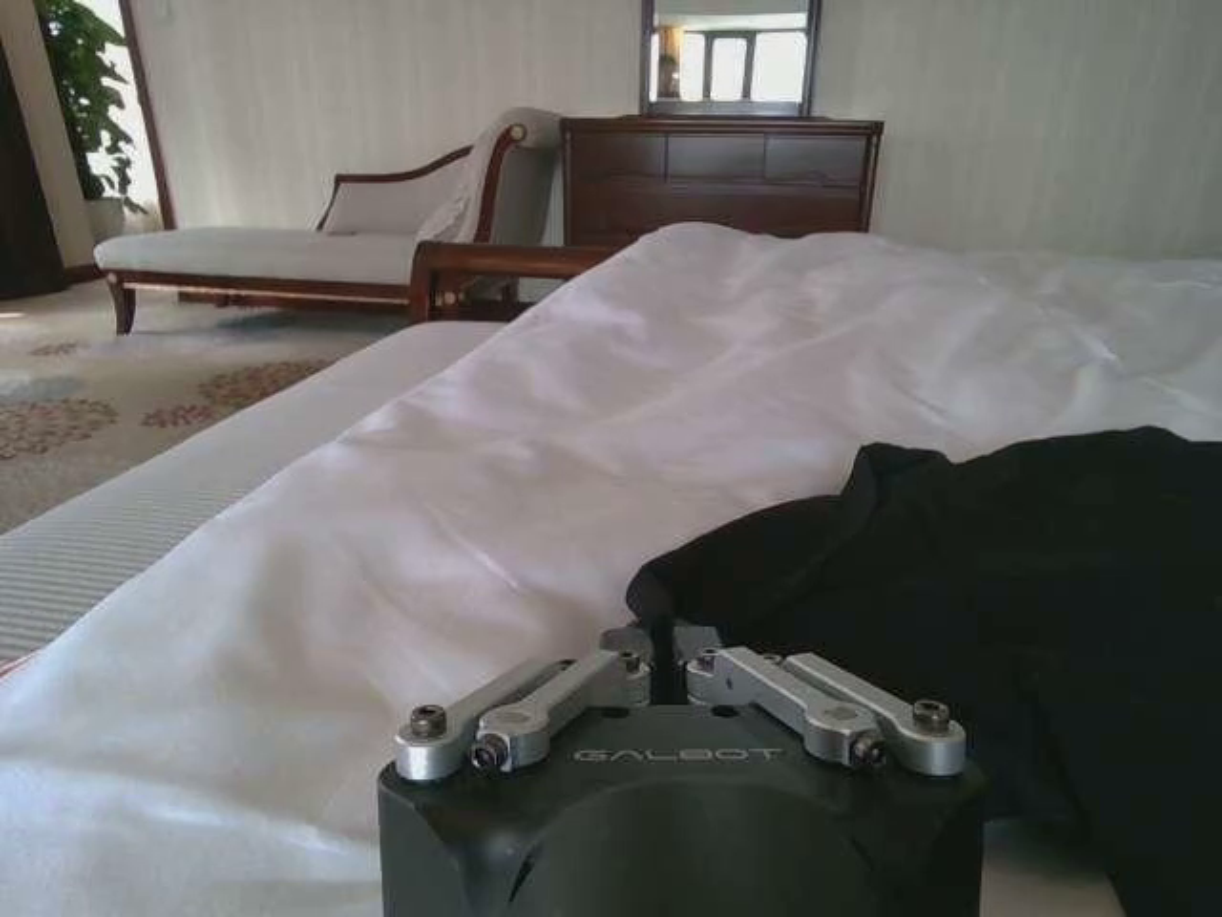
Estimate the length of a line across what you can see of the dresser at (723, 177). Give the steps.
Physical size: about 113.4 cm
Edges: (565, 183), (873, 173)
Size in pixels = sqrt((873 - 565)^2 + (183 - 173)^2) = 308 px
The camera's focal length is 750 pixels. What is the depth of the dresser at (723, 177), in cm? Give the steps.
Depth = focal length * physical size / size in pixels = 750 * 113.4 / 308 = 276.1 cm
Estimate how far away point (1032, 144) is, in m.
2.970
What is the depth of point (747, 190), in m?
2.781
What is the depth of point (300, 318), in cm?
350.0
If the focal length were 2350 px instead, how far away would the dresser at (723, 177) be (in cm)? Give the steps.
Depth = focal length * physical size / size in pixels = 2350 * 113.4 / 308 = 865.2 cm
